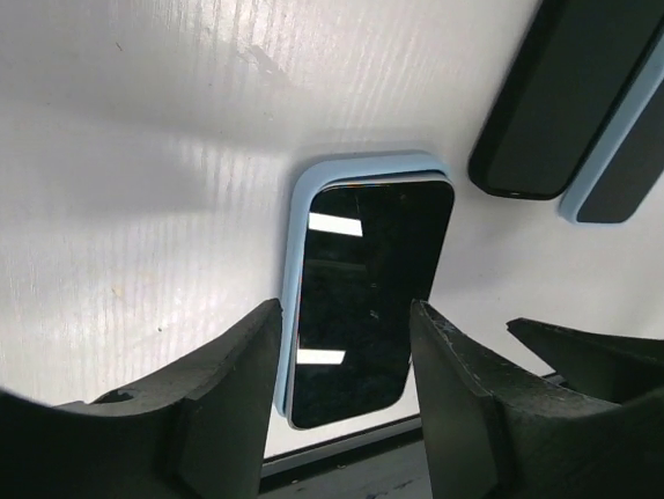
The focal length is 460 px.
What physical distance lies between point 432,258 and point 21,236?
0.165m

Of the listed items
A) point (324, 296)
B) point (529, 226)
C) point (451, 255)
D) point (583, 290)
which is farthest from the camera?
point (583, 290)

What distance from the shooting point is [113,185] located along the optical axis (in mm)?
149

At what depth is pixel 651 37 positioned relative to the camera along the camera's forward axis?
21.6 cm

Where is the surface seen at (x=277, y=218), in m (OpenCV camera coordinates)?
(-0.023, -0.012, 0.185)

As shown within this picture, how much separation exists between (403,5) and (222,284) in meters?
0.127

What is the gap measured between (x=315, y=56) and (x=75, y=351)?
14.5cm

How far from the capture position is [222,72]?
144mm

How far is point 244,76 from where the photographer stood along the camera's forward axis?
148 mm

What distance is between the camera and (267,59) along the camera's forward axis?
14.8cm

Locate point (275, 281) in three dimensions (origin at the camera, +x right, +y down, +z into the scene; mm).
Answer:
(-26, 15, 204)

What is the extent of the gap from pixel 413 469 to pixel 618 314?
260 millimetres

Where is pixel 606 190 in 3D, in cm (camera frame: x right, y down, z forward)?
(16.9, -3.6, 27.2)

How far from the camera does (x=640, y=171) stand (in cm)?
28.0

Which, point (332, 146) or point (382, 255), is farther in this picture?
point (382, 255)

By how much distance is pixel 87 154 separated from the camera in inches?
5.52

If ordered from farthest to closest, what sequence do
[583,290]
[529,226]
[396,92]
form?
[583,290] > [529,226] > [396,92]

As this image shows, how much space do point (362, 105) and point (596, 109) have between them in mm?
135

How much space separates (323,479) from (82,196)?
0.273m

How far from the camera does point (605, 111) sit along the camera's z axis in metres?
0.231

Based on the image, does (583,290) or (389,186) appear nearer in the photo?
(389,186)

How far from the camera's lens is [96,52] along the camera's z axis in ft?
0.415

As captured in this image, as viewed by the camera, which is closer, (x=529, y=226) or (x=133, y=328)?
(x=133, y=328)
